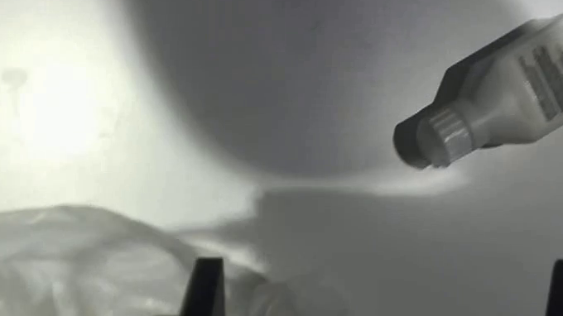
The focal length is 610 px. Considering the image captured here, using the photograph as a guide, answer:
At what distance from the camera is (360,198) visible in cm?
37.5

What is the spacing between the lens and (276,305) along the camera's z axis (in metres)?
0.359

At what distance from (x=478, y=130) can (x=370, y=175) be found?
69mm

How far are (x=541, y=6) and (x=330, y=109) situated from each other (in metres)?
0.149

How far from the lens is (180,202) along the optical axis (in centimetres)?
35.8

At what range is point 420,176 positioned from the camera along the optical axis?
1.250 feet

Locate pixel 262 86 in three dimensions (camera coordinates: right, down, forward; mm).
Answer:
(-11, -42, 363)

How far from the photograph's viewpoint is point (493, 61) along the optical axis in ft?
1.164

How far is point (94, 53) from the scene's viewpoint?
0.347 meters

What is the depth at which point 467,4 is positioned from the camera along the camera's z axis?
0.381m

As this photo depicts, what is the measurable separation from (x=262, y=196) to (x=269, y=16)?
10.7 cm

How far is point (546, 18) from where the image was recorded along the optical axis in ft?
1.273

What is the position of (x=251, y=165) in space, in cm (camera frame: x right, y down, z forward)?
(-1.8, 0.4, 36.4)

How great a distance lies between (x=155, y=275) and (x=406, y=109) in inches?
7.24

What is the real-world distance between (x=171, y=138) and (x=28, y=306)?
0.124 metres

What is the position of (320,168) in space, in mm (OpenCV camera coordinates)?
(24, 7, 371)

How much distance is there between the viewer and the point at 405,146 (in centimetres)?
37.9

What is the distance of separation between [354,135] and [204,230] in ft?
0.354
